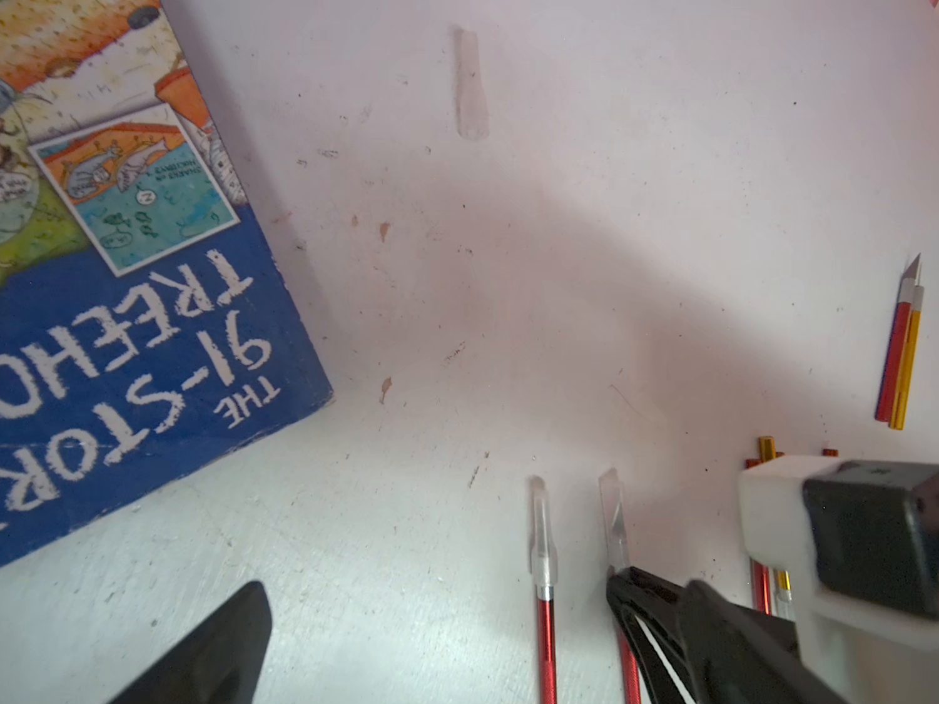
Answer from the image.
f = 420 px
**The blue picture book: lateral and vertical shift needed to align the TCP?**
Needs 0.113 m left and 0.043 m up to point at the blue picture book.

**What's the forward offset of the blue picture book from the fingertips along the tool axis?**
About 0.045 m along the axis.

